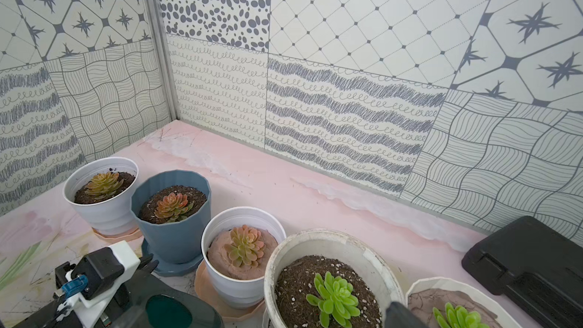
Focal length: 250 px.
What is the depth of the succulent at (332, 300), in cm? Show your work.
Physical span ≈ 4.8 cm
Edges: (319, 309), (352, 289)
Apparent span = √((352 - 319)² + (309 - 289)²) = 39 px
Distance from the camera = focal length · physical span / apparent span = 250 · 4.8 / 39 = 30.8 cm
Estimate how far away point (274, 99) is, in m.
0.71
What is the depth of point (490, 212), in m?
0.57
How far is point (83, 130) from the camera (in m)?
0.70
